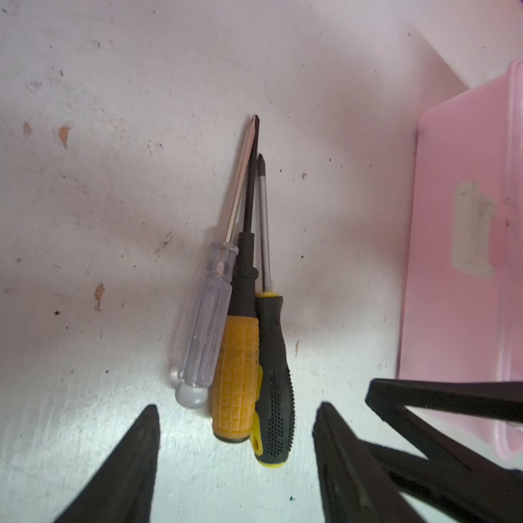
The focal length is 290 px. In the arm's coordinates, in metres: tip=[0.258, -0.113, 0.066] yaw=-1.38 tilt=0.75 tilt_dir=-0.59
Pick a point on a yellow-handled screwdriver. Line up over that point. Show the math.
Yellow-handled screwdriver: pixel (237, 367)
Where the gripper would land: (174, 378)
Error right in the picture ≈ 0.027 m
Error up in the picture ≈ 0.003 m
Picture right, in the arm's axes = (cos(yaw), sin(yaw)) = (cos(-1.38), sin(-1.38)) = (0.190, -0.982)
Picture up, in the arm's axes = (-sin(yaw), cos(yaw)) = (0.982, 0.190)
Move = error right · picture right + error up · picture up = 0.027 · (0.190, -0.982) + 0.003 · (0.982, 0.190) = (0.008, -0.026) m
Goal = tip + move = (0.258, -0.113) + (0.008, -0.026) = (0.266, -0.139) m
Distance to move = √(0.008² + (-0.026)²) = 0.027 m
Lined up already (within 0.02 m)? 0.027 ≥ 0.02, so no
